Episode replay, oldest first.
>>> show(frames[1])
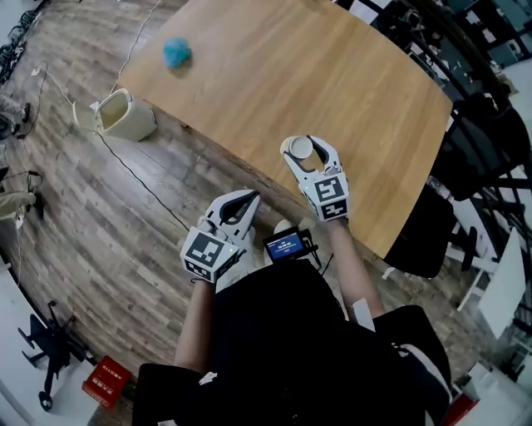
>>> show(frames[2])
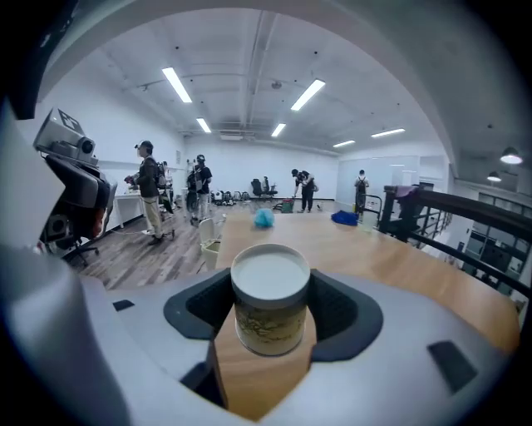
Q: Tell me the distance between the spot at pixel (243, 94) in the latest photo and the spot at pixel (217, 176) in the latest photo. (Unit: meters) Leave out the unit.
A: 3.77
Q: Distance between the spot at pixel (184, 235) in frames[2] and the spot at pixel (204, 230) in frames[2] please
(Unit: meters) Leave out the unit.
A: 1.46
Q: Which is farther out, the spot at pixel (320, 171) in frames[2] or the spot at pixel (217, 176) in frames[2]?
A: spot at pixel (320, 171) in frames[2]
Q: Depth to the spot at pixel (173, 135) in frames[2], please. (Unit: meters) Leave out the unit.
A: 3.84
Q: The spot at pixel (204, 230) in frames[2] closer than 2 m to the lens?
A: yes
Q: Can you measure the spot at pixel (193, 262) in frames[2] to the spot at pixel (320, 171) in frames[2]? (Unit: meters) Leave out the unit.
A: 7.17
